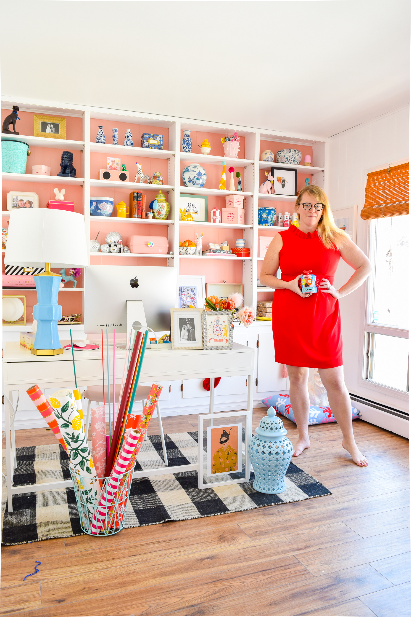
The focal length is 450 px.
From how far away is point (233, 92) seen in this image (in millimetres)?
3221

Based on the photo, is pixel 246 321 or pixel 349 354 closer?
pixel 246 321

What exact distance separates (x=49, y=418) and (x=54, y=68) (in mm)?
2297

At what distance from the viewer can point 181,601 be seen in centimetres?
154

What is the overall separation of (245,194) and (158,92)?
1175mm

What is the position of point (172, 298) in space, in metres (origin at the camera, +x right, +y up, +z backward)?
(-0.18, 0.06, -2.45)

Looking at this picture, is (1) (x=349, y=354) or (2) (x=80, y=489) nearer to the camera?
(2) (x=80, y=489)

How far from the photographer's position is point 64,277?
3650 mm

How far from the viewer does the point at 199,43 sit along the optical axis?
2.54 meters

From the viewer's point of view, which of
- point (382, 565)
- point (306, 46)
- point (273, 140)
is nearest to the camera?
point (382, 565)

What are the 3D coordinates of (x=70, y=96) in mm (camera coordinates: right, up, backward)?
(-1013, 1591, -3355)

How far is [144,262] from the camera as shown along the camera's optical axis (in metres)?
4.03

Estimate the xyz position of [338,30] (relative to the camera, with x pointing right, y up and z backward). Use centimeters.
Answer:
(70, 147, -237)

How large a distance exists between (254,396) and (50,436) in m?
1.76

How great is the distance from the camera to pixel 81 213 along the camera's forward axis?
3.83 metres

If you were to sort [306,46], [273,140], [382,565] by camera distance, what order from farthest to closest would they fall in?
1. [273,140]
2. [306,46]
3. [382,565]

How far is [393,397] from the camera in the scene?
341 cm

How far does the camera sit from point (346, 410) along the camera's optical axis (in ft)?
9.04

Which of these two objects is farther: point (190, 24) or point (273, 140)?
point (273, 140)

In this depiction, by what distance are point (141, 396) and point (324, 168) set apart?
2.92 m

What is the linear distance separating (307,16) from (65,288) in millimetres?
2457

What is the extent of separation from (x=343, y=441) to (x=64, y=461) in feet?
5.67

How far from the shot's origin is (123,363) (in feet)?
7.30
